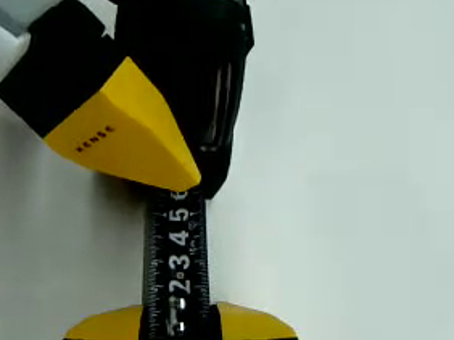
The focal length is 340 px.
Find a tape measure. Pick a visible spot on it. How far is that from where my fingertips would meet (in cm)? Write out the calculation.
Where the fingertips would meet: pixel (193, 301), depth ~ 12.5 cm
Tape measure: pixel (174, 303), depth ~ 11.0 cm
Ahead = object depth - fingertip depth = 11.0 - 12.5 = -1.5 cm
Right of the fingertips ~ -0.7 cm
Down from the fingertips ~ -0.7 cm
Total distance = sqrt(ahead**2 + right**2 + down**2) = sqrt((-1.5)**2 + (-0.7)**2 + (-0.7)**2) = 1.8 cm
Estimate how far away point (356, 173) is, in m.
0.159
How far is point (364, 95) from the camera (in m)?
0.185
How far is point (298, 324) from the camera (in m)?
0.123
